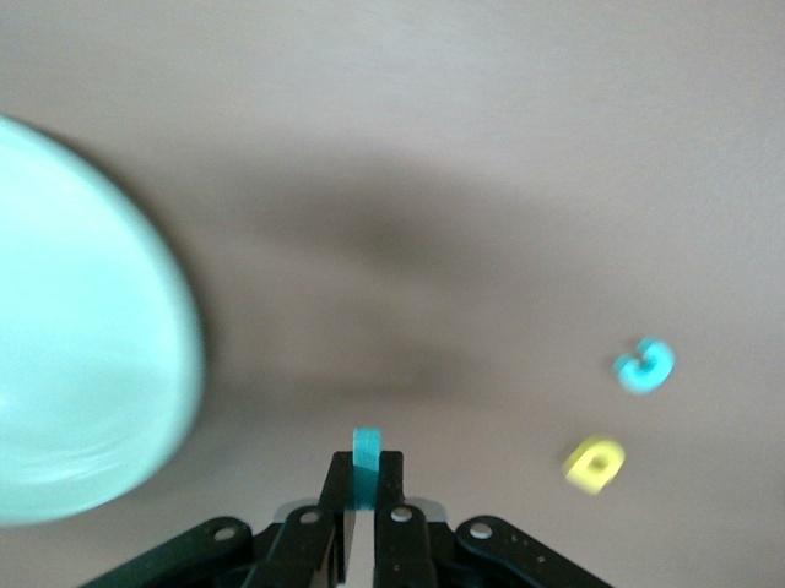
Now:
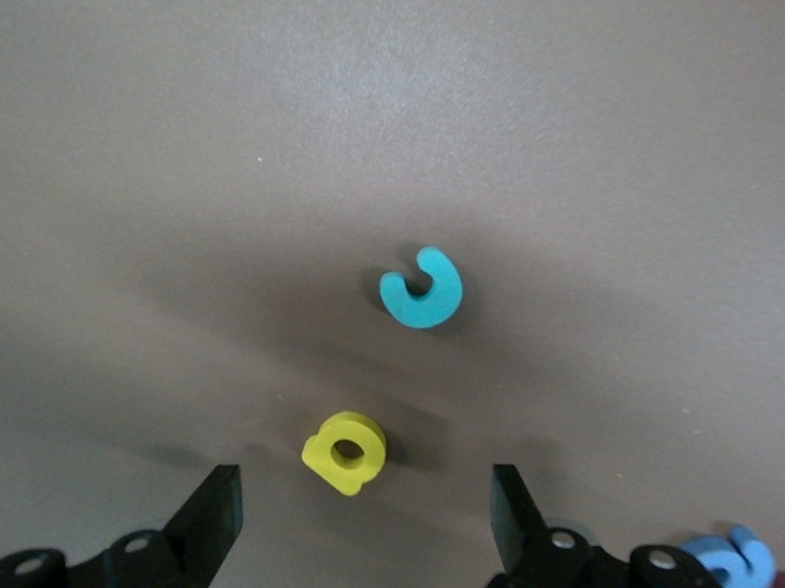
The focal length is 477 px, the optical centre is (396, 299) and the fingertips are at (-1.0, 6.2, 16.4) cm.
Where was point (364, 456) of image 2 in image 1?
[607, 464]
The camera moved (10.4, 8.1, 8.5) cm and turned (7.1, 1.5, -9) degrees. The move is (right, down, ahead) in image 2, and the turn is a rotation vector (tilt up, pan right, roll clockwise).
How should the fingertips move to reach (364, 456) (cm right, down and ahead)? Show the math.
Match in image 1: (607, 464)
Lens distortion: small
Without the rotation = (607, 464) rotated by (-7.1, -1.5, 9) degrees = (569, 563)
Disparity in x = 569 - 364 = 205 px
Pixels from centre = 569 - 396 = 173 px
Depth = (focal length * move right - pixels from centre * move ahead) / disparity = (477 * 10.4 - 173 * 8.5) / 205 = (4960.8 - 1470.5) / 205 = 3490.3 / 205 = 17.0 cm
Right of the camera = (x - centre x) * depth / focal length = (364 - 396) * 17.0 / 477 = -1.1 cm
Down from the camera = (y - centre y) * depth / focal length = (456 - 299) * 17.0 / 477 = 5.6 cm
From the fingertips = (right, down, depth) - fingertips = (-1.1, 5.6, 17.0) - (-1.0, 6.2, 16.4) = (-0.1, -0.6, 0.6) cm
Would closing now pinch that exact spot? maybe
